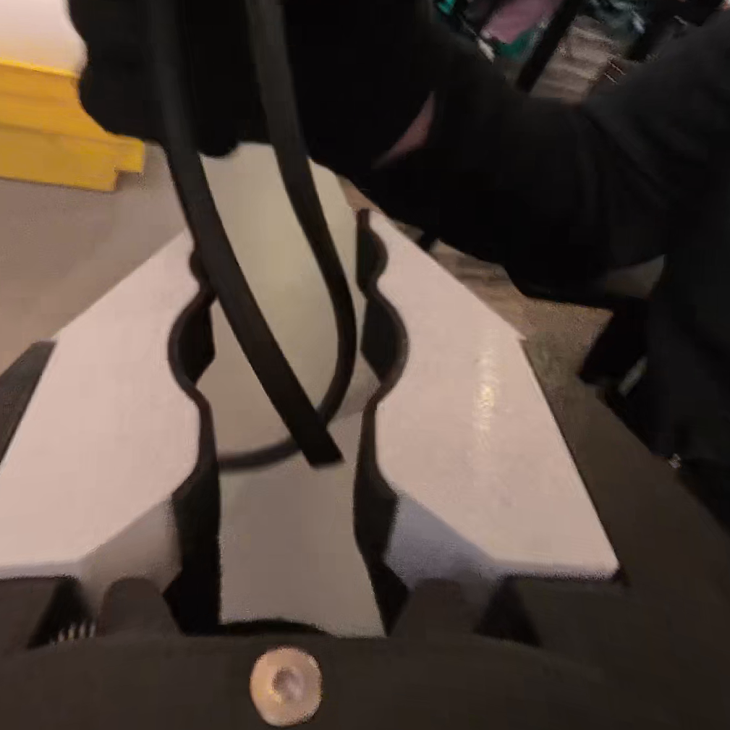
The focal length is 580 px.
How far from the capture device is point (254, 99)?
0.15 metres

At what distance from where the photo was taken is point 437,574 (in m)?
0.07

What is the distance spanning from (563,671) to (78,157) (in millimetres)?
428

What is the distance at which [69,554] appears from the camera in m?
0.06

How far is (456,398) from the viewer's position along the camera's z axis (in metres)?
0.09

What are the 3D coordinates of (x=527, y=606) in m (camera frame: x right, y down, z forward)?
(0.015, 0.023, 0.065)

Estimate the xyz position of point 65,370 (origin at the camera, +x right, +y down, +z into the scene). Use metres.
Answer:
(-0.045, 0.000, 0.083)

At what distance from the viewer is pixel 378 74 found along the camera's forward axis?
0.654 ft

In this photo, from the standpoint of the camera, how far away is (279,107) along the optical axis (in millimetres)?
90

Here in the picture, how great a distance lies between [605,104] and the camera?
0.38 meters

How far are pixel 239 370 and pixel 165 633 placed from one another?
0.32 m

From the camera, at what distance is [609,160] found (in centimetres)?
37.7

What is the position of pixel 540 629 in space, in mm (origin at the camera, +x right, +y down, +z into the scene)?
(16, 25, 64)

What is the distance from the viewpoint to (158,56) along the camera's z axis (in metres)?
0.09
